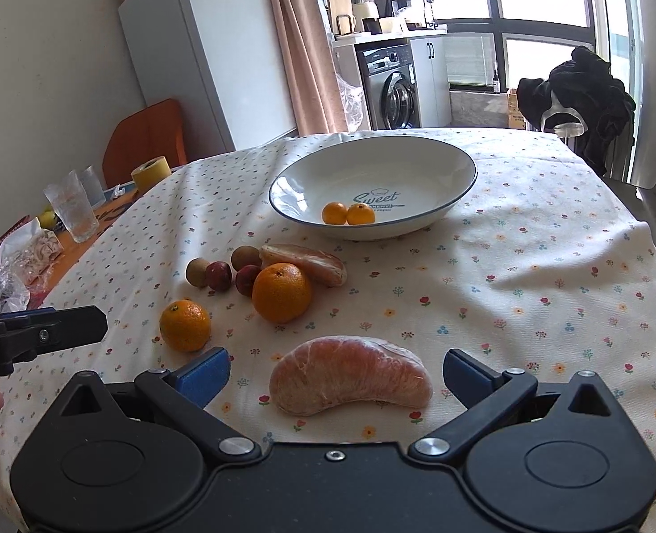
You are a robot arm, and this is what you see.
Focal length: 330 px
Give me the range from the camera to the white bowl at (x=415, y=154). Tell me briefly.
Answer: Its depth is about 36.6 cm.
Give me the range from the camera to the smaller orange at (x=185, y=325). Tell me briefly.
Answer: Its depth is about 21.8 cm.
Give me the range from the camera to the peeled pomelo segment at (x=312, y=262). Tell me briefly.
Answer: Its depth is about 23.7 cm.
Give me the range from the camera to the surface at (x=595, y=93). Tell me briefly.
Answer: Its depth is about 71.1 cm.
Give me the range from the camera to the surface at (x=346, y=26). Tell me briefly.
Answer: Its depth is about 147.3 cm.
